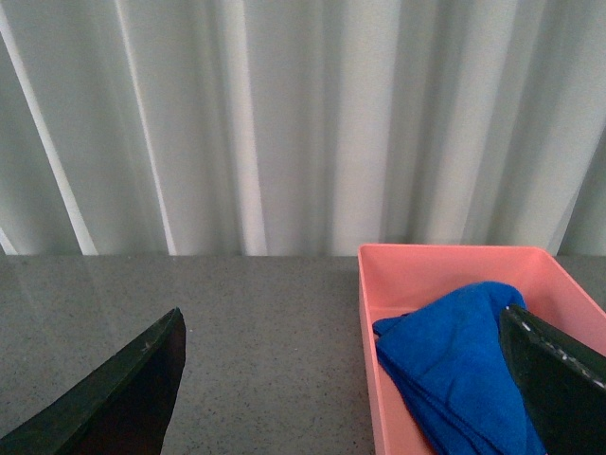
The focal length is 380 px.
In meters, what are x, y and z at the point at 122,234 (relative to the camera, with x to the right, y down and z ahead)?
(-0.342, 0.005, 0.710)

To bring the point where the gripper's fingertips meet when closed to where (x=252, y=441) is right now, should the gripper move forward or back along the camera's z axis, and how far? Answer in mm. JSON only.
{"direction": "forward", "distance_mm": 282}

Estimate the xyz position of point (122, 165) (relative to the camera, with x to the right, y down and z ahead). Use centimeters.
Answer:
(-31.2, -11.5, 64.8)

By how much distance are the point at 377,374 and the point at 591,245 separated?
582 mm

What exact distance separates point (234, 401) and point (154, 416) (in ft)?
1.229

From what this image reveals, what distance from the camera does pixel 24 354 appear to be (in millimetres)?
490

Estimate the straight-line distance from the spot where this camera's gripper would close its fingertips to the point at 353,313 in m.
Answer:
0.464

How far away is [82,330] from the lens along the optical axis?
527 millimetres

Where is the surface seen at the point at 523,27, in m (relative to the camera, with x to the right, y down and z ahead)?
(0.290, -0.270, 0.492)

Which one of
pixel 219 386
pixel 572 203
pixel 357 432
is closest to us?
pixel 357 432

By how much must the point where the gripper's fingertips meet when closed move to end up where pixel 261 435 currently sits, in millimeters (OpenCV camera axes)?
(-51, 188, 287)

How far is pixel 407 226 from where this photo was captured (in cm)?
70.0

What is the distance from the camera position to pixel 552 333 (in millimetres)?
85

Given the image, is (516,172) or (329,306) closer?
(329,306)

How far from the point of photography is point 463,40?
0.505 metres

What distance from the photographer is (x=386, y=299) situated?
555 millimetres

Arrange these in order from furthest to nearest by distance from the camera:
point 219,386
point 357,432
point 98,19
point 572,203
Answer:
1. point 572,203
2. point 98,19
3. point 219,386
4. point 357,432

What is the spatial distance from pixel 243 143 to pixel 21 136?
38.1 centimetres

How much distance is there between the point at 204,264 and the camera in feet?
2.186

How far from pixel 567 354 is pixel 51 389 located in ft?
1.742

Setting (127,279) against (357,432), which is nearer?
(357,432)

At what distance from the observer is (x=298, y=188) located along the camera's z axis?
0.639 metres

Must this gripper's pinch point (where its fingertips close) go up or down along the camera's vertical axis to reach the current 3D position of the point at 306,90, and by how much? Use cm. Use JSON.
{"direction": "up", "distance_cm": 23.3}

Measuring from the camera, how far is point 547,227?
0.629 metres

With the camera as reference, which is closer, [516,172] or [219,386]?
[219,386]

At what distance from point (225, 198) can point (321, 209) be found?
173 mm

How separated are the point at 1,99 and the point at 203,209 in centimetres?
34.9
